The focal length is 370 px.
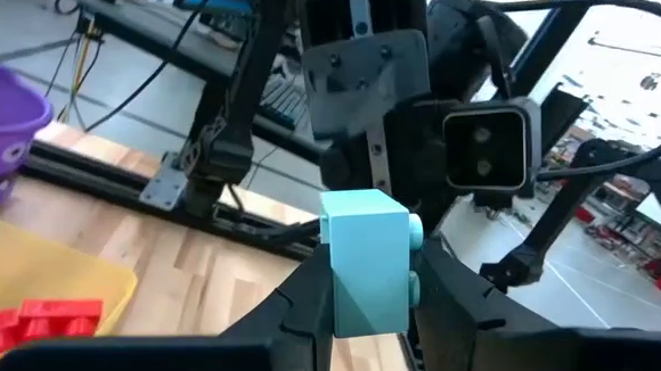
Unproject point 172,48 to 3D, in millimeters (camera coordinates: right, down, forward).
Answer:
(-393, -342, 926)

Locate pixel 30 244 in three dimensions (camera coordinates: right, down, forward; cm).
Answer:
(-30.7, 6.0, 37.6)

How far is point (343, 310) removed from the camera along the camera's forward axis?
90mm

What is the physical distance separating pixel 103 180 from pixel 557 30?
2.251 ft

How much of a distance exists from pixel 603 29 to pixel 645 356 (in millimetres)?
4767

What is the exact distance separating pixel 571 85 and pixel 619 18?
69.8 centimetres

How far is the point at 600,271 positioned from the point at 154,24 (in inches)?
206.62

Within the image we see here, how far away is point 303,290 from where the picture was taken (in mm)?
74

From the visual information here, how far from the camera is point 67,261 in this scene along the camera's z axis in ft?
1.26

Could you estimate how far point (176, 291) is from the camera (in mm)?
469

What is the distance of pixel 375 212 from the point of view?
0.283 ft

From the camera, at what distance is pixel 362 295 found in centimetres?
9.0

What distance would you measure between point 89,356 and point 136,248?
1.731ft

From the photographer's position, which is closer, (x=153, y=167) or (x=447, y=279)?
(x=447, y=279)

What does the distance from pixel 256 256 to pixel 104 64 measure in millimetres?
3053

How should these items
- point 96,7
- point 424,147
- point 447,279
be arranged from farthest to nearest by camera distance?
point 96,7
point 424,147
point 447,279

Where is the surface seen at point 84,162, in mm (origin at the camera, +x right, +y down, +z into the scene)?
(-380, -36, 573)

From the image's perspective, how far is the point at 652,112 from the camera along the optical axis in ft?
12.56

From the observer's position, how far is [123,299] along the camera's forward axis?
1.220 feet

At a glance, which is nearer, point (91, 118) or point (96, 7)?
point (96, 7)

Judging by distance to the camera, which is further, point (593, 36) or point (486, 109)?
point (593, 36)

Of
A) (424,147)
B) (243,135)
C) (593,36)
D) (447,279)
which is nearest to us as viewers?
(447,279)

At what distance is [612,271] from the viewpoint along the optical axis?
15.033 feet
